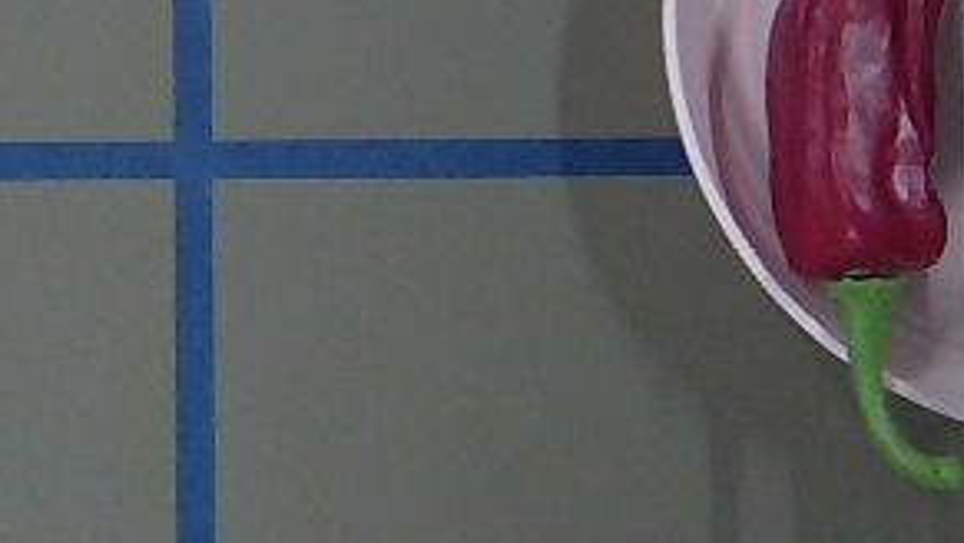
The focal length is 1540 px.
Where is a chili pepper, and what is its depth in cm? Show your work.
Location: (849, 64)
Opposite edges: (766, 110), (932, 112)
Apparent size = sqrt((932 - 766)**2 + (112 - 110)**2) = 166 px
Physical size ~ 3.7 cm
Distance = focal length * physical size / apparent size = 1540 * 3.7 / 166 = 34.3 cm
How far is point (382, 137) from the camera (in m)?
0.398
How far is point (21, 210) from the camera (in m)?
0.397
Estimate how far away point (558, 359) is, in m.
0.393
